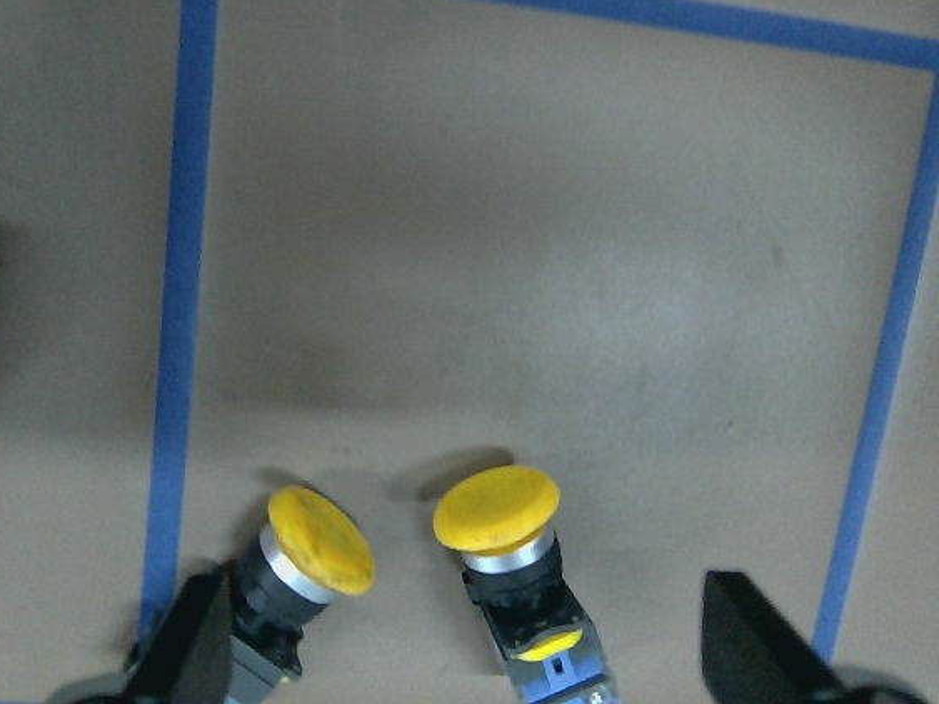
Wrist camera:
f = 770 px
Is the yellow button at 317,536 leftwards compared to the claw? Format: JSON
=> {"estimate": true}
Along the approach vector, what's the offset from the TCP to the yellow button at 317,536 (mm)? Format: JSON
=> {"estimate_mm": 53}
